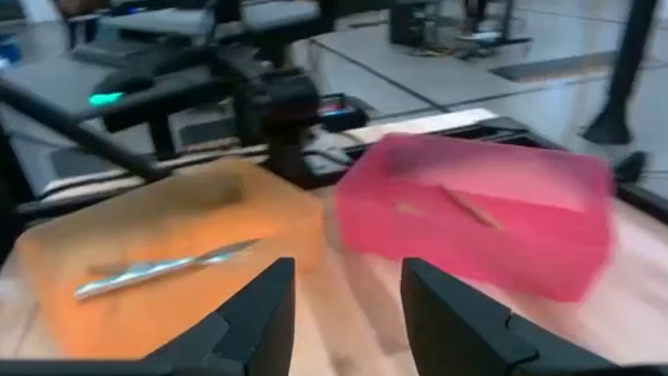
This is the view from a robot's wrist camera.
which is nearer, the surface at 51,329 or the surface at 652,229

the surface at 51,329

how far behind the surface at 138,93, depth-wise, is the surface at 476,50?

around 346.3 centimetres

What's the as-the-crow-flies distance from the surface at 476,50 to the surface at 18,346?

around 448.7 centimetres

